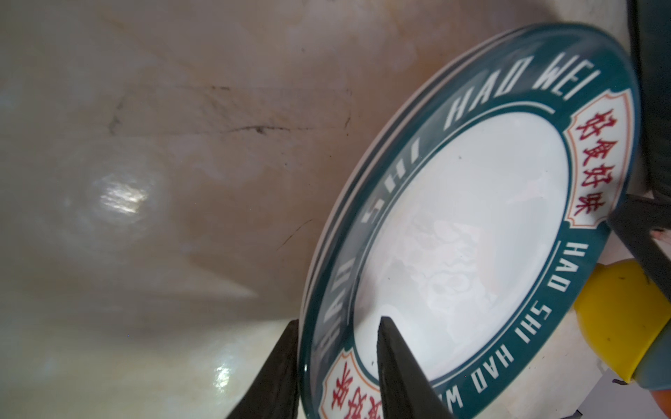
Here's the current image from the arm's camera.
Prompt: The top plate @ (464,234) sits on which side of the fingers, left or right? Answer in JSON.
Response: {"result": "right"}

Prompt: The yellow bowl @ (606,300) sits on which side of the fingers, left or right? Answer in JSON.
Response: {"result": "right"}

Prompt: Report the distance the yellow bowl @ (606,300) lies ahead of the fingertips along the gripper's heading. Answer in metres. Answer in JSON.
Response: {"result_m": 0.086}

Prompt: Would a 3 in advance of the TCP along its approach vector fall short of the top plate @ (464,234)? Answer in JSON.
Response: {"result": false}

